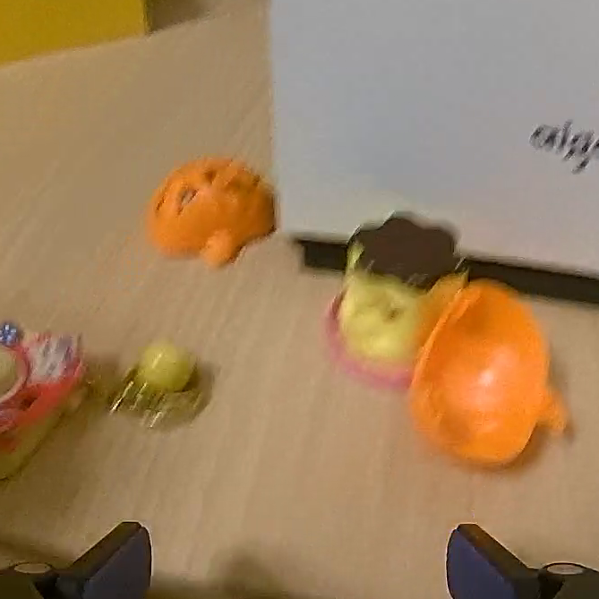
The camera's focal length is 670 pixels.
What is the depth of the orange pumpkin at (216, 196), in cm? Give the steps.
Physical span ≈ 4.3 cm
Edge pixels: (202, 255), (226, 159)
Apparent span = √((226 − 202)² + (255 − 159)²) = 99 px
Depth = focal length × physical span / apparent span = 670 × 4.3 / 99 = 29.1 cm
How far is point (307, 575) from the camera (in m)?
0.203
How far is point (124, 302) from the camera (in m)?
0.267
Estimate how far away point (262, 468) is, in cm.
22.7
